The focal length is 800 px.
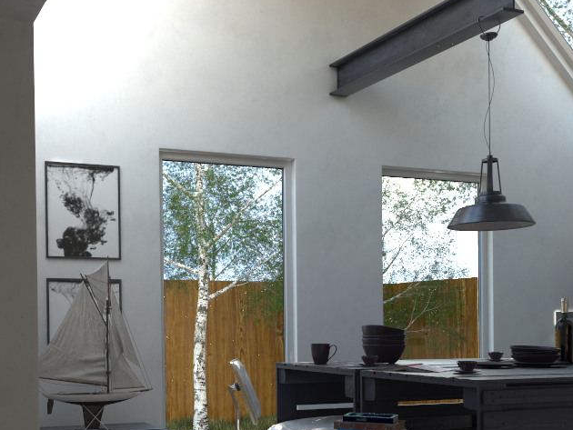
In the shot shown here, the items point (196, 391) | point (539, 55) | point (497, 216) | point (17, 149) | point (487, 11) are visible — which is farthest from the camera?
point (539, 55)

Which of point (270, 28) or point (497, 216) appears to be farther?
point (270, 28)

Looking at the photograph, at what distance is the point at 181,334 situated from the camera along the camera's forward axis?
201 inches

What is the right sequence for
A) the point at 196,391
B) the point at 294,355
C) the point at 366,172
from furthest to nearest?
the point at 366,172 > the point at 294,355 > the point at 196,391

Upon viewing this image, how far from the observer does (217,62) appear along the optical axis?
17.6 feet

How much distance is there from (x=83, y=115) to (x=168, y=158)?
2.04ft

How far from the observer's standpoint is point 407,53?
5163 mm

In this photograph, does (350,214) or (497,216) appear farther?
(350,214)

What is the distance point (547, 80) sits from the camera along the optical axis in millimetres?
6767

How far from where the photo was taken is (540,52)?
6.76 metres

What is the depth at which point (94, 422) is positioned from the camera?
4.19 meters

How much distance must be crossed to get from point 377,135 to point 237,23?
1.26 meters

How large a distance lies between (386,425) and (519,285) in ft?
11.3

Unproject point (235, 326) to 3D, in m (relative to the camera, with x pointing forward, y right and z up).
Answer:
(5.30, -0.34, -0.74)

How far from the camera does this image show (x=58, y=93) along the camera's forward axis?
4.82 meters

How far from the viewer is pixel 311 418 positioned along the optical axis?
4.37 metres

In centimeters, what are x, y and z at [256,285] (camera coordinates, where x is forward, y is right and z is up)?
(542, -20, -48)

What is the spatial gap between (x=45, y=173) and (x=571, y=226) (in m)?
4.17

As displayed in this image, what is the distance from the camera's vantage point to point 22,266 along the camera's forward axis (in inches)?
111

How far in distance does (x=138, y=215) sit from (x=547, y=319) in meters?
3.38

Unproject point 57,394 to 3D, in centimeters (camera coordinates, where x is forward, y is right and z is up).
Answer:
(411, -123, -96)

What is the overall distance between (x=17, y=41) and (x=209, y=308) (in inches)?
104

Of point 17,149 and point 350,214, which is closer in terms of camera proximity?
point 17,149
